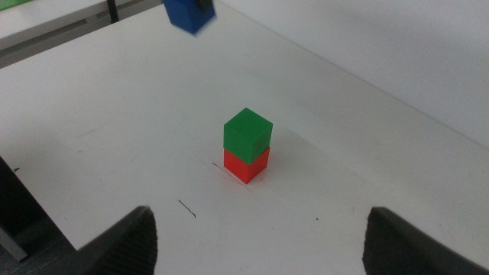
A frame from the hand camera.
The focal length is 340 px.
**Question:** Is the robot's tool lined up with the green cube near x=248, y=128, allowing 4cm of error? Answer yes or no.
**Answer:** no

